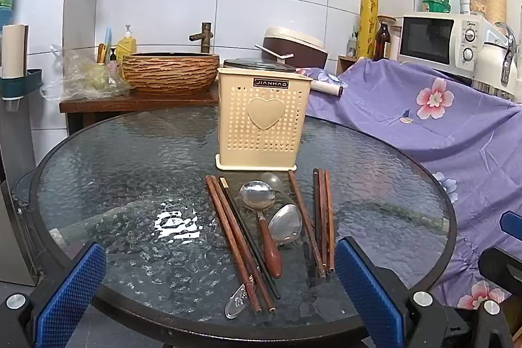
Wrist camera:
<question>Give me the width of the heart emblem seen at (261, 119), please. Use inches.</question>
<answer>2.0</answer>
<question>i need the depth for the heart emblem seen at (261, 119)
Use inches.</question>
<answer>16.7</answer>
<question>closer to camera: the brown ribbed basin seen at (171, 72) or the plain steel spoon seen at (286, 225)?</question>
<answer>plain steel spoon</answer>
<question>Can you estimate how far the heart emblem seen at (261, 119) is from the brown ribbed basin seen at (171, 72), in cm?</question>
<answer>60.5</answer>
